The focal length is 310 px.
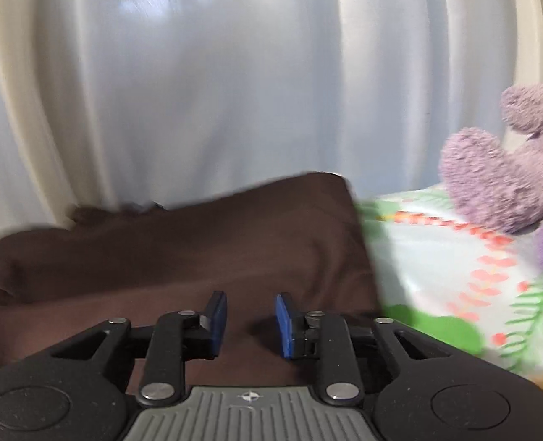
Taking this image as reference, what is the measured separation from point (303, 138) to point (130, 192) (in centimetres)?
28.3

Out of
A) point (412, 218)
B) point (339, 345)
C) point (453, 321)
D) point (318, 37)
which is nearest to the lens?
point (339, 345)

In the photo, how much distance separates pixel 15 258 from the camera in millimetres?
243

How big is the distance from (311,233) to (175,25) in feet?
1.133

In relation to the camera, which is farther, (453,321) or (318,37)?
(318,37)

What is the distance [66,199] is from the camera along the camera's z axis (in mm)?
440

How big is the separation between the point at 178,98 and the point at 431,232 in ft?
1.197

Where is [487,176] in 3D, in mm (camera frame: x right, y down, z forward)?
(204, -42, 240)

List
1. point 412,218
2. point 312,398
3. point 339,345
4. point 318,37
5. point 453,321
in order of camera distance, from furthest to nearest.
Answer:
point 318,37 > point 412,218 > point 453,321 > point 339,345 > point 312,398

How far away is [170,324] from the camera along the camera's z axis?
83 millimetres

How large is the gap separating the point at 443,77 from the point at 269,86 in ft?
0.882

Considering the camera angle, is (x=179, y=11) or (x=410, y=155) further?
(x=410, y=155)

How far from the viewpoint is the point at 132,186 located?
460mm

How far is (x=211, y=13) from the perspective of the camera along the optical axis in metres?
0.355

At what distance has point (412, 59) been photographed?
0.385m

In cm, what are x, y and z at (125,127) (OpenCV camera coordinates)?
(-21.6, -14.0, 41.6)

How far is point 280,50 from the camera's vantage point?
0.387 m

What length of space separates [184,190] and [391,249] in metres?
0.323

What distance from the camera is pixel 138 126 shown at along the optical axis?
0.417 metres

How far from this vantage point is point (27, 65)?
1.041ft

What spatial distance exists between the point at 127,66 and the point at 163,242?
28.8cm

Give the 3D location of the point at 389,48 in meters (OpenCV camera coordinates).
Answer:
(0.177, -0.251, 0.383)

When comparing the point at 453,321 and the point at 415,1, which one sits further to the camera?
the point at 415,1
